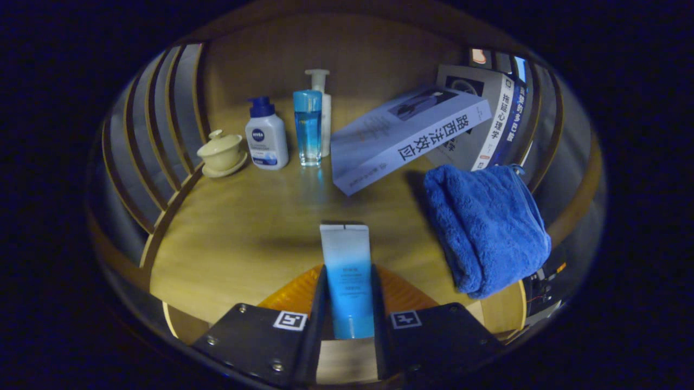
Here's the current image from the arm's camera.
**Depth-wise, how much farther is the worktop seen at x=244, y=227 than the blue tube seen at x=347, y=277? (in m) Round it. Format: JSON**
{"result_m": 0.06}

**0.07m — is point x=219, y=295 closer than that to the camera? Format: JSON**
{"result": false}

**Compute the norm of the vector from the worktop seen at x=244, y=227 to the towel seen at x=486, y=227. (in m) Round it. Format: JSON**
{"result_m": 0.26}

